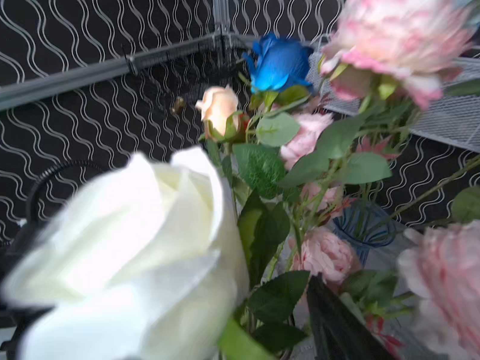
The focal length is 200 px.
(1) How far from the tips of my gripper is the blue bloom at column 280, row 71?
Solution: About 6.0 in.
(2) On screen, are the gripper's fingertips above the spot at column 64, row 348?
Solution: Yes.
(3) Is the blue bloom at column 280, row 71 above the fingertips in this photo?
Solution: Yes.
